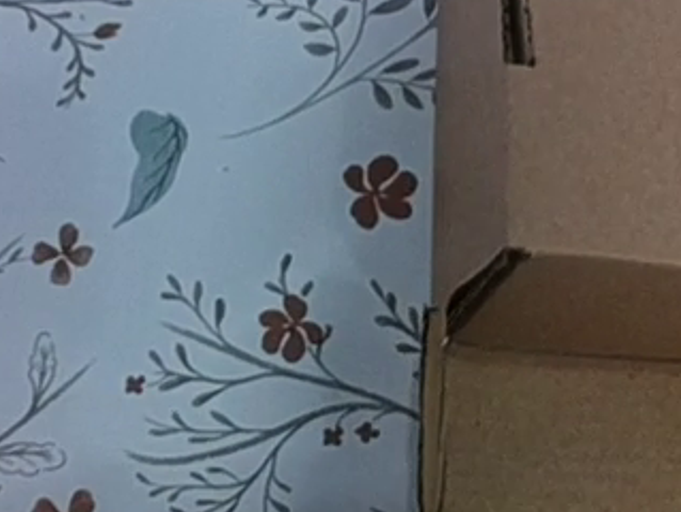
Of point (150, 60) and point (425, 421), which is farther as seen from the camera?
point (150, 60)

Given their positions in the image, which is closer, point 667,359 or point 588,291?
point 588,291

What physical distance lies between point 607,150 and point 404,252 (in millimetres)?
57

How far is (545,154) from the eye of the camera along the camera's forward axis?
101mm

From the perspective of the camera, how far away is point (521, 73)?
105 mm

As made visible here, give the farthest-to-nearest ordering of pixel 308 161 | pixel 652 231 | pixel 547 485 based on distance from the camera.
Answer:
pixel 308 161, pixel 547 485, pixel 652 231

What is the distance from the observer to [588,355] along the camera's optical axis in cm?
13.6

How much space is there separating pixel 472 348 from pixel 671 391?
0.043 meters

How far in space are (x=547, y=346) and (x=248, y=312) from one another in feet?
0.191

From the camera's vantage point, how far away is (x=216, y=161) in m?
0.154

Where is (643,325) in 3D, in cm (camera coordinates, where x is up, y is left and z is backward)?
(-1.2, -5.3, -11.9)

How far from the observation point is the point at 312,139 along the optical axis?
6.22 inches

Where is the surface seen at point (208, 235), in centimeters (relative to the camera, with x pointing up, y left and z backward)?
(0.4, 2.7, -14.8)

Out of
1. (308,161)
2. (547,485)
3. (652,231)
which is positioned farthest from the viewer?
(308,161)

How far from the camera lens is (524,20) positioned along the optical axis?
4.32 inches

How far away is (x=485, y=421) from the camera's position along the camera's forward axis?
133 millimetres

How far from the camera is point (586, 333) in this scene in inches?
4.89

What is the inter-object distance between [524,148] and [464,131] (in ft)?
0.093

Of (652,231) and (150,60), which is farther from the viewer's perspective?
(150,60)

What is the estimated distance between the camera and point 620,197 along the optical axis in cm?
10.0

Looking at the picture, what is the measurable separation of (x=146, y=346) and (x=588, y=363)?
8.7 centimetres

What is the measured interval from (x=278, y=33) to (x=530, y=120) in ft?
0.278

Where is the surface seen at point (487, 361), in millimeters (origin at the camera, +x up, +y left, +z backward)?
(-20, -28, -136)
